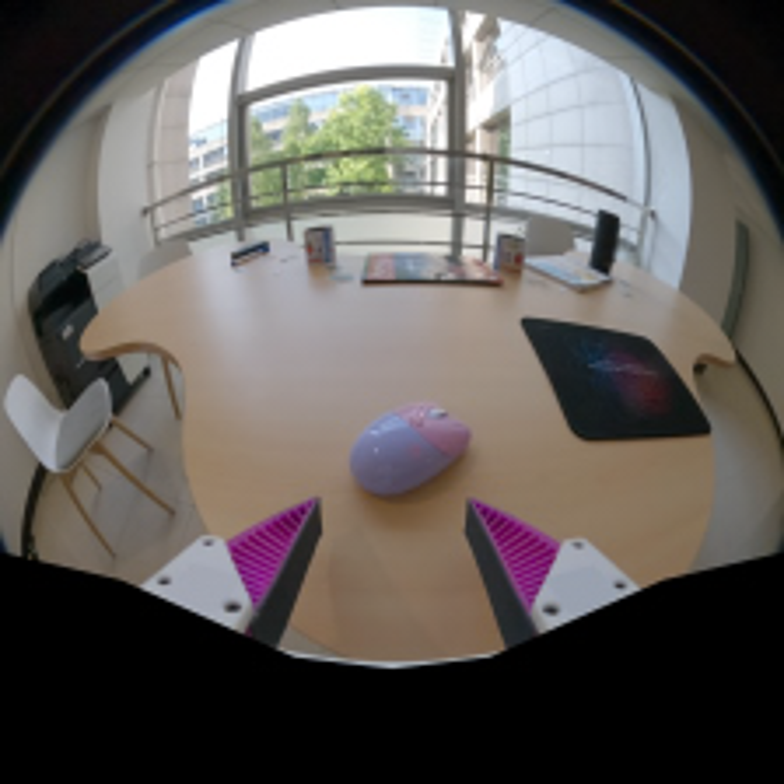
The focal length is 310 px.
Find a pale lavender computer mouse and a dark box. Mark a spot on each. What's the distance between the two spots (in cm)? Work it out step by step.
Pale lavender computer mouse: at (411, 449), depth ≈ 21.4 cm
Dark box: at (320, 246), depth ≈ 63.1 cm
Gap in the image plane ≈ 41.1 cm
Depth gap = 63.1 - 21.4 = 41.7 cm
Distance = √(gap in the image plane² + depth gap²) = √(41.1² + 41.7²) = 58.5 cm
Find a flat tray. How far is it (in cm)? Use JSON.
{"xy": [432, 267], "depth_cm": 60.4}
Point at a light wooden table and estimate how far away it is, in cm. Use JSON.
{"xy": [316, 351], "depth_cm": 36.8}
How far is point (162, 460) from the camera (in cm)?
115.7
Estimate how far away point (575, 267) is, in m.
0.692
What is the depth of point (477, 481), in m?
0.228
